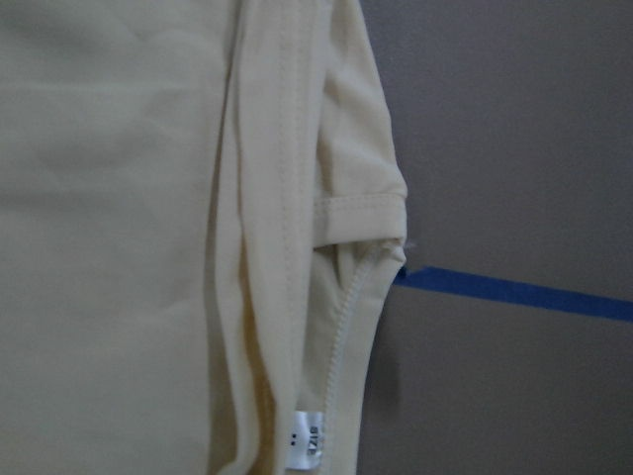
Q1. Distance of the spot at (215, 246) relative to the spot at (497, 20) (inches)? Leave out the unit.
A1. 6.7

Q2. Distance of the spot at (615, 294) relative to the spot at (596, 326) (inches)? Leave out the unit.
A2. 0.8

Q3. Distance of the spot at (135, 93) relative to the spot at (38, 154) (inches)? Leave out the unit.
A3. 1.5

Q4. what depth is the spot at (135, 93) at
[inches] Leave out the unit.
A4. 6.2

